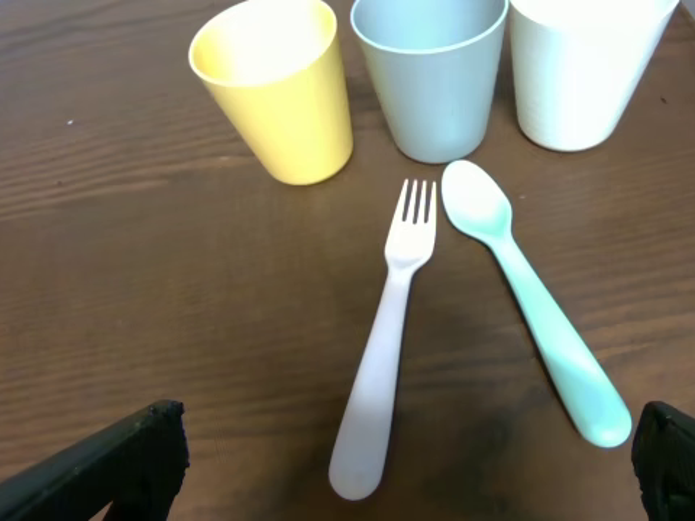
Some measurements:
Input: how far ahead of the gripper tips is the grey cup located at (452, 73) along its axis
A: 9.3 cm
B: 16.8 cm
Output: B
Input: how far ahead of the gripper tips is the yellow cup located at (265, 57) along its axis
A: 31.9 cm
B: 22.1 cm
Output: B
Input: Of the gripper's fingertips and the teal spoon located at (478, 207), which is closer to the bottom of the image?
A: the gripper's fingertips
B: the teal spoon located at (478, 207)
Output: A
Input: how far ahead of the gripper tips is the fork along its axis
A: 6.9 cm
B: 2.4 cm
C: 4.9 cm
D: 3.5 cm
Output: A
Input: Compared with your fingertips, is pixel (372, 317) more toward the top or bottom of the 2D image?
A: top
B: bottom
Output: A
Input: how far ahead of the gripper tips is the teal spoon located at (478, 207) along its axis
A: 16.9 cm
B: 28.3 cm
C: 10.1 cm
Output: A
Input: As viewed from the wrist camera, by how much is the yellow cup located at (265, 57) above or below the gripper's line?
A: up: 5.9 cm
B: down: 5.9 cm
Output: A
